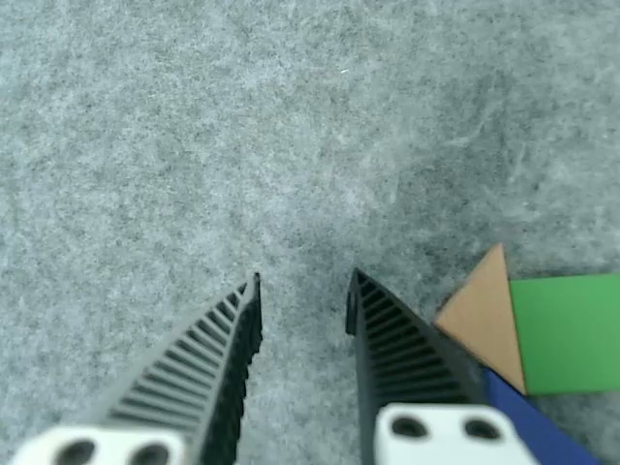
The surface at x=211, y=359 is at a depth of 9.3 centimetres.
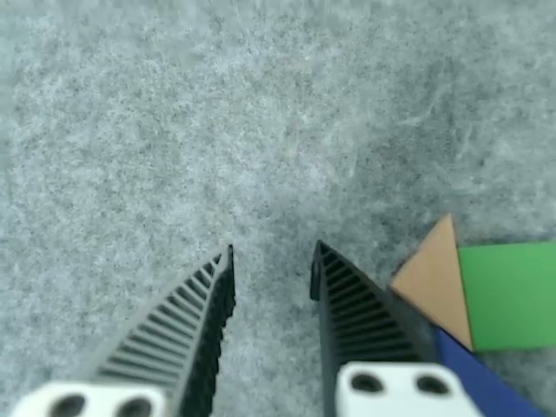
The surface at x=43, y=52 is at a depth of 18.9 centimetres.
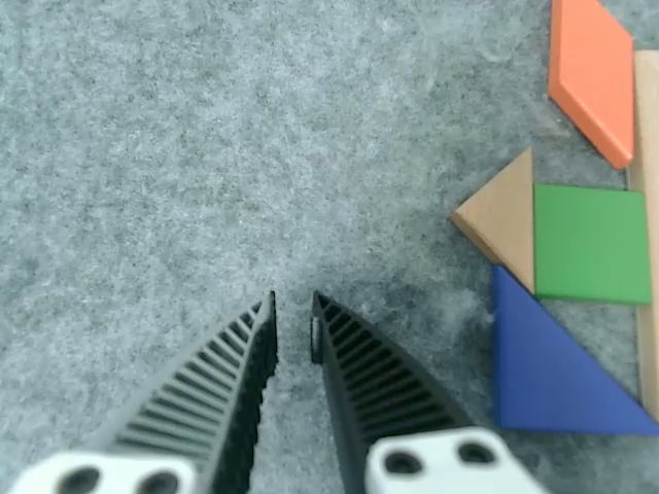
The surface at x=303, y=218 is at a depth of 15.8 centimetres.
